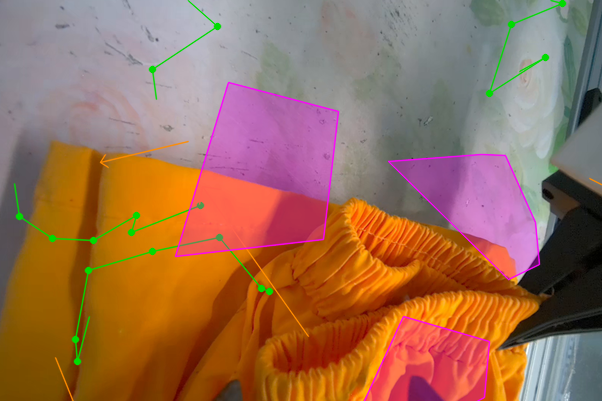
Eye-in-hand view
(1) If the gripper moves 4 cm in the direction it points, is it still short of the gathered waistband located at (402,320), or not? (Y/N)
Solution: N
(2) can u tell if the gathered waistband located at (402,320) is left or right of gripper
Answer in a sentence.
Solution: It's right for the gathered waistband located at (402,320).
